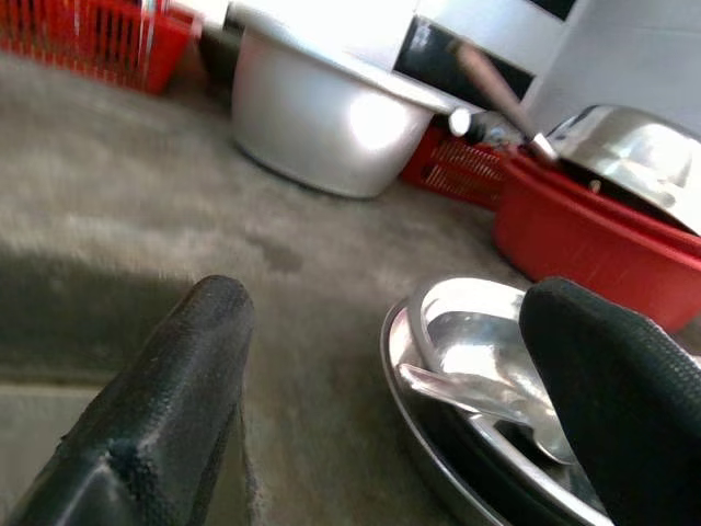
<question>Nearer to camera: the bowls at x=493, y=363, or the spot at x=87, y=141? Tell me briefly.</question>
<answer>The closer one is the bowls at x=493, y=363.</answer>
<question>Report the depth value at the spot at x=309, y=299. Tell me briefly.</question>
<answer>Roughly 26.6 cm.</answer>
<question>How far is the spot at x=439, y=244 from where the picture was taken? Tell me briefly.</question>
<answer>44.3 cm.</answer>
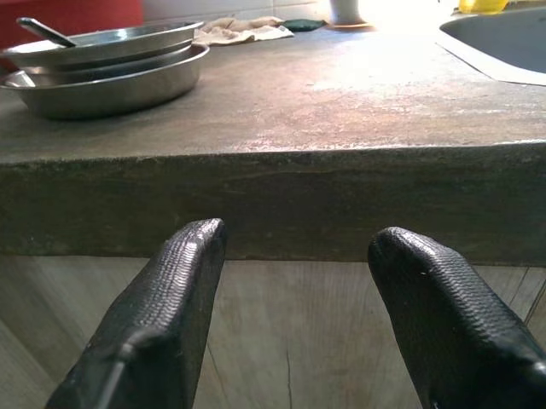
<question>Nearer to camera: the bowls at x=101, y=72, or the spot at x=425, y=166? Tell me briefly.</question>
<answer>The closer one is the spot at x=425, y=166.</answer>
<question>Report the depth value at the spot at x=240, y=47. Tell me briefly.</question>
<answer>Roughly 51.7 cm.</answer>
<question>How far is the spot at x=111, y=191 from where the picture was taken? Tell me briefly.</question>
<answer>20.9 cm.</answer>
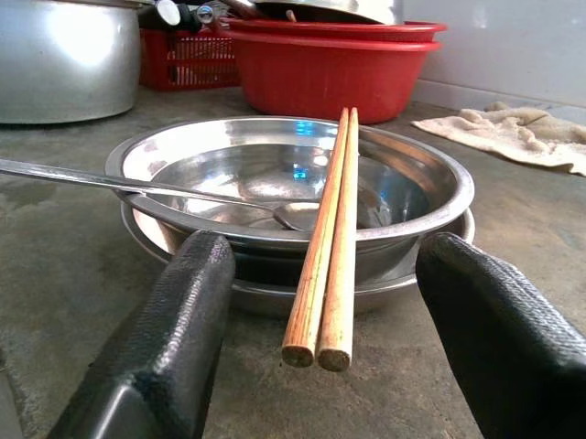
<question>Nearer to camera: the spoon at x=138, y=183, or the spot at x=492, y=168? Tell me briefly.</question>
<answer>The closer one is the spoon at x=138, y=183.</answer>
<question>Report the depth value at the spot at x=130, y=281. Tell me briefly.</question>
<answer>Roughly 16.9 cm.</answer>
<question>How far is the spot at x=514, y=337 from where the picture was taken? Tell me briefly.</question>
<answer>6.2 cm.</answer>
